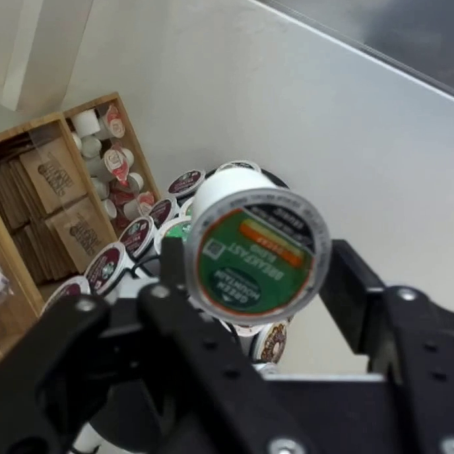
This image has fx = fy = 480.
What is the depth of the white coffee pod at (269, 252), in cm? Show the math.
True size ≈ 4.8 cm
Opposite edges: (188, 232), (328, 267)
Apparent size = √((328 - 188)² + (267 - 232)²) = 144 px
Distance from the camera = focal length · true size / apparent size = 480 · 4.8 / 144 = 16.0 cm
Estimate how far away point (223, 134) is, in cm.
57.0
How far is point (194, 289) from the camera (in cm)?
16.4
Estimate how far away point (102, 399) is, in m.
0.121
